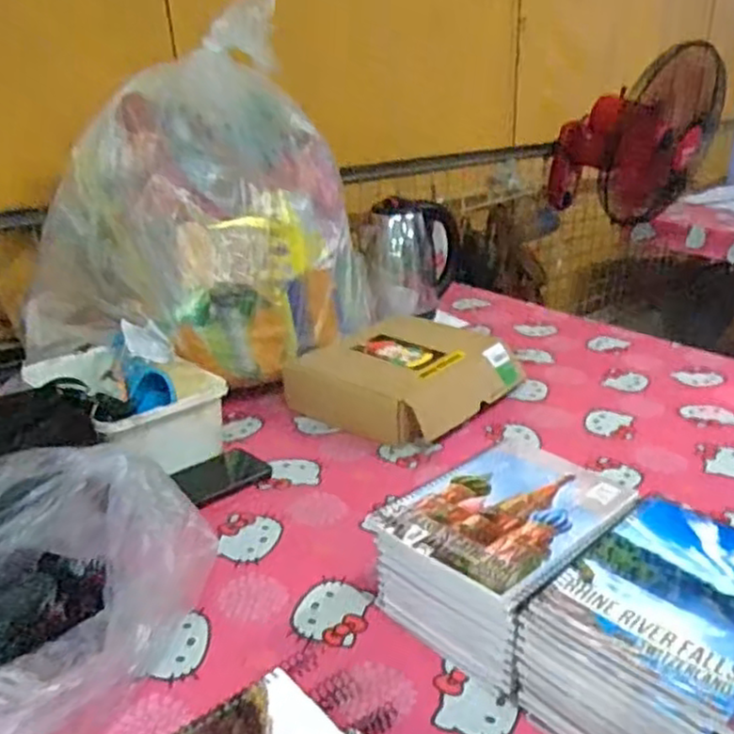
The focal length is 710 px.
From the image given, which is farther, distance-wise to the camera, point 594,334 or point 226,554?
point 594,334

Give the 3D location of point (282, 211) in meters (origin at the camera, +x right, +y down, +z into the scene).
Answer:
(-0.113, -0.212, 1.037)

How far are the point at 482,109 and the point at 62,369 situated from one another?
1464 millimetres

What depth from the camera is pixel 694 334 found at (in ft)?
7.592

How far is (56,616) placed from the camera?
0.660 m

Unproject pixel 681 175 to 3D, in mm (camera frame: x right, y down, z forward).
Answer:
(802, -481, 1795)

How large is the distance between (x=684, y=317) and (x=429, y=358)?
1.621 metres

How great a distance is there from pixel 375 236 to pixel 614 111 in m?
0.842

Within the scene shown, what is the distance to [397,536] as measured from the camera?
577 millimetres

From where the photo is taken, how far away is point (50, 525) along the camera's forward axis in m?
0.677

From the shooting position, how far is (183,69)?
1.124 metres

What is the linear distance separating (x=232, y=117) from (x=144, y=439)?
53.2 centimetres

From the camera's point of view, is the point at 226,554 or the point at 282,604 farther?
the point at 226,554

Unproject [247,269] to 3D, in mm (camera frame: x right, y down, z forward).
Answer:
(-158, -128, 1014)

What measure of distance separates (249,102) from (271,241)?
10.00 inches

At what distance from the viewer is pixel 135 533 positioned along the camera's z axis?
2.175 feet

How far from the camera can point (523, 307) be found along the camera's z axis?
140.3 centimetres

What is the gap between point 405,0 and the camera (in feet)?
5.977

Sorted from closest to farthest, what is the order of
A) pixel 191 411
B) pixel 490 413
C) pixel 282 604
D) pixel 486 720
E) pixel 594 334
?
pixel 486 720
pixel 282 604
pixel 191 411
pixel 490 413
pixel 594 334

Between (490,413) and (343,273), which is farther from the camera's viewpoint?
(343,273)

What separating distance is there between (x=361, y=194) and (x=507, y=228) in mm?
452

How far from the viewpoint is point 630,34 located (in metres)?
2.399

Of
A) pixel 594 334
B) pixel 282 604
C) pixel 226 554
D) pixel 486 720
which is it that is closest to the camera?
pixel 486 720
